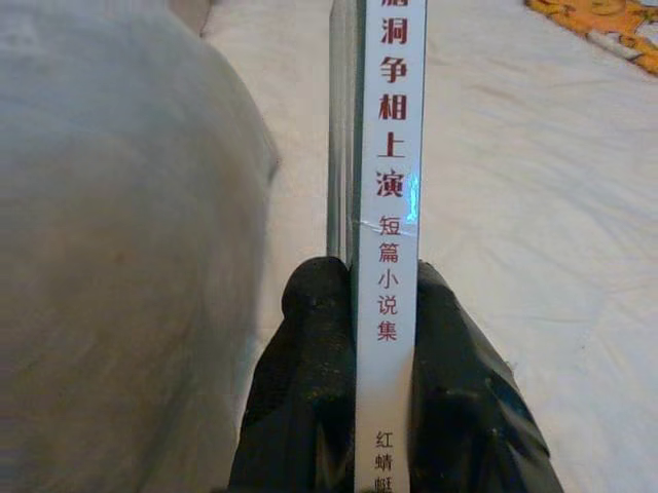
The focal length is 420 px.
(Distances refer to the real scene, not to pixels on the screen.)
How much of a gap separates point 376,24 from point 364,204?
2.9 cm

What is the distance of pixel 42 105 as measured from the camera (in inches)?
6.97

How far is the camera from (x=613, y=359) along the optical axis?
318 millimetres

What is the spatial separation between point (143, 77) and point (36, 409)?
7.09 inches

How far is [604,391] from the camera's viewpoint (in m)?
0.30

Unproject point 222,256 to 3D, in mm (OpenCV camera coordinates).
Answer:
(-60, 3, 229)

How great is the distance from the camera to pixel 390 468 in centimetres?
6.7

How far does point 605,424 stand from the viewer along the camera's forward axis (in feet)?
0.94

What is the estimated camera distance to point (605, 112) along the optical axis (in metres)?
0.58

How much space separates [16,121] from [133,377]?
4.41 inches

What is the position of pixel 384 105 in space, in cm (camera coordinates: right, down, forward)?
(0.8, -2.3, 6.6)

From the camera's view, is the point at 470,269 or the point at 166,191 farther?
the point at 470,269

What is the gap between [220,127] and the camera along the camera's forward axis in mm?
294

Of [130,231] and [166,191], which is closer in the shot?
[130,231]

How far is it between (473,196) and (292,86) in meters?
0.32

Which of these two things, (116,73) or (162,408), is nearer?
(162,408)

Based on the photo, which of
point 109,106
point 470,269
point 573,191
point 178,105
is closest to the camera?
point 109,106

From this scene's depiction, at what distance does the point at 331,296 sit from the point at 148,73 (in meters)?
0.23

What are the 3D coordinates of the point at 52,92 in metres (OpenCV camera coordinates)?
(-0.124, -0.070, 0.184)

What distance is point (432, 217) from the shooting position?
0.42m

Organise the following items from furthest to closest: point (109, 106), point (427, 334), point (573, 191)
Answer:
point (573, 191) → point (109, 106) → point (427, 334)

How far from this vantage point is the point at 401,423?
66mm

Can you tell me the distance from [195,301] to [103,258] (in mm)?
48
